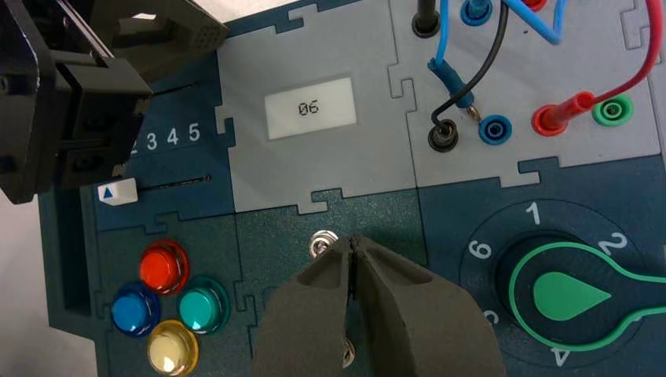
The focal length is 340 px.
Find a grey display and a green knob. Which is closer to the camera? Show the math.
Grey display: pixel (310, 107), depth ~ 17.6 cm
Green knob: pixel (569, 294), depth ~ 12.6 cm
Comparison: 12.6 < 17.6
Answer: green knob
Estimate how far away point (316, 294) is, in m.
0.083
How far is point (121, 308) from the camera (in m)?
0.191
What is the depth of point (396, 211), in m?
0.163
